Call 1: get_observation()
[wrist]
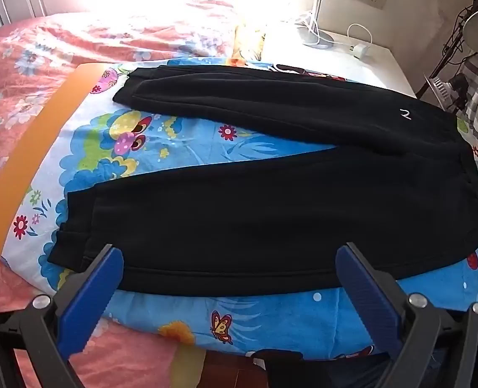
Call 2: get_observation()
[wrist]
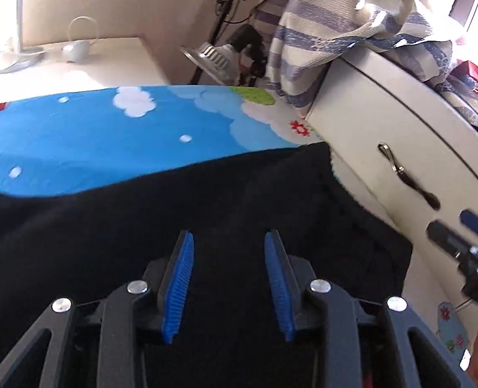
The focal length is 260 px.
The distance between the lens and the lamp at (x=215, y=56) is 48.5 cm.
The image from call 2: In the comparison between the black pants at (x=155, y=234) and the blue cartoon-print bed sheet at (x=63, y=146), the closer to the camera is the black pants.
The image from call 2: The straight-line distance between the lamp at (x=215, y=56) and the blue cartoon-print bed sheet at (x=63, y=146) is 37.3 cm.
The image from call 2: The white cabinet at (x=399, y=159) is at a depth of 31.4 cm.
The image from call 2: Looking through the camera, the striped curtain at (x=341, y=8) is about 30.3 cm away.
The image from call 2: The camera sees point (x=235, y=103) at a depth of 40.8 cm.
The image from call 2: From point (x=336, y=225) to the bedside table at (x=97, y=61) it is 54.8 cm.
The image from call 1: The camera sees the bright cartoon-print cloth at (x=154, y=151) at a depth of 42.1 cm.
